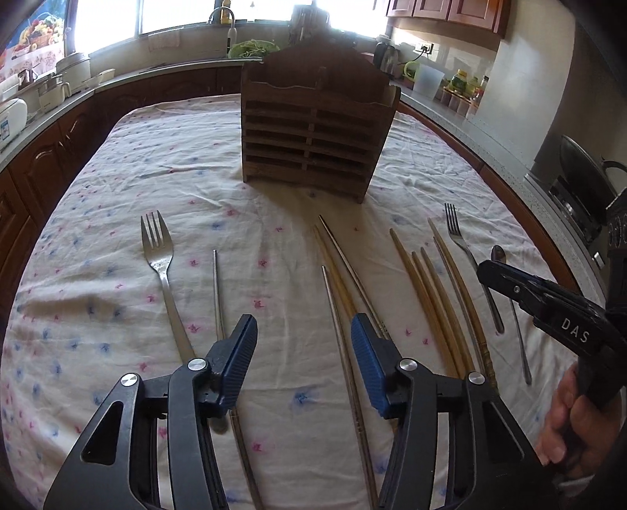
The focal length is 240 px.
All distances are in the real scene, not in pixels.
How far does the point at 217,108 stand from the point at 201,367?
51.5 cm

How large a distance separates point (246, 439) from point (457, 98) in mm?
1291

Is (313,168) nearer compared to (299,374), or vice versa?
(299,374)

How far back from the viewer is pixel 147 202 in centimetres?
22.1

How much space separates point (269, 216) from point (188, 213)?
82mm

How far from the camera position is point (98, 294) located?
0.484ft

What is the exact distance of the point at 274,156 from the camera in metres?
0.237

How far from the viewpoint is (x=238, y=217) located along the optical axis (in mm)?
222

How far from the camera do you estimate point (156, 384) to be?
0.067m

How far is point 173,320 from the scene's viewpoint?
15.0 cm

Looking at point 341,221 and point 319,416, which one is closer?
point 319,416

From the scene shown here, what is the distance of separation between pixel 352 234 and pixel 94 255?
0.258 metres

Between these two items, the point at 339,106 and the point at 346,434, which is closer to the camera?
the point at 346,434

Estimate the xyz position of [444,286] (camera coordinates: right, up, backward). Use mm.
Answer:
(141, -29, -207)

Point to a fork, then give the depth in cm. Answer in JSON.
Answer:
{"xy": [163, 267], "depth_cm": 17.6}

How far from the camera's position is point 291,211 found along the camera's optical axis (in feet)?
0.785

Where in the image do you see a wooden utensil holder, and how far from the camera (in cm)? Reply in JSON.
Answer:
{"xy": [318, 130], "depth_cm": 21.0}

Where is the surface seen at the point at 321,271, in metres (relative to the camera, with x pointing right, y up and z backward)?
(0.016, -0.011, -0.198)

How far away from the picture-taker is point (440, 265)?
0.734 feet

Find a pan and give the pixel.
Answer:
(580,177)

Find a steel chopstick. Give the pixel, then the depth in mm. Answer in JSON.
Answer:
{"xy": [218, 290], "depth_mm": 173}
